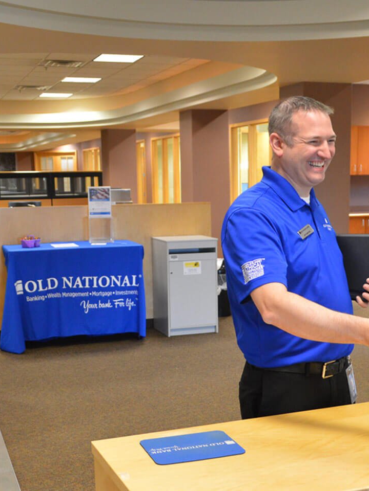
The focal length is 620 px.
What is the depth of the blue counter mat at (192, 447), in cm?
161.2
